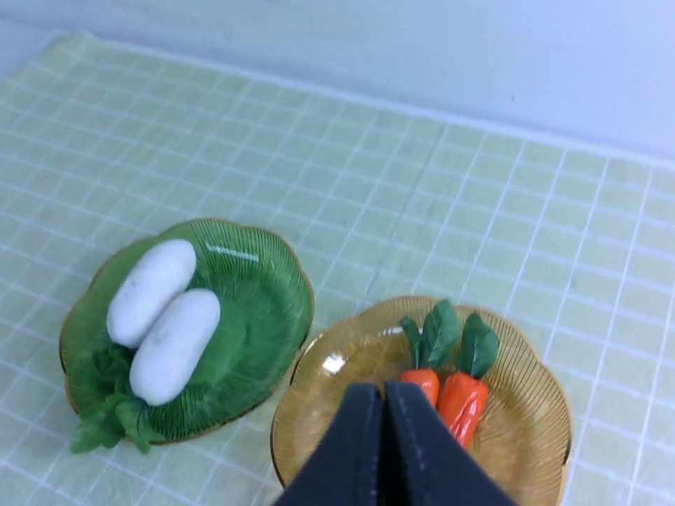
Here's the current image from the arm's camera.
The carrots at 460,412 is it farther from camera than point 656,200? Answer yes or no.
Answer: no
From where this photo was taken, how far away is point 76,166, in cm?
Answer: 93.0 centimeters.
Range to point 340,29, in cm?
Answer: Approximately 78.8 centimeters.
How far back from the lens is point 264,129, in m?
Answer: Approximately 0.916 meters.
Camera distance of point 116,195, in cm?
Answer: The camera is 87.4 centimeters from point 116,195.
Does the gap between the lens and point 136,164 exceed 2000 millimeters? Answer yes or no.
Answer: no
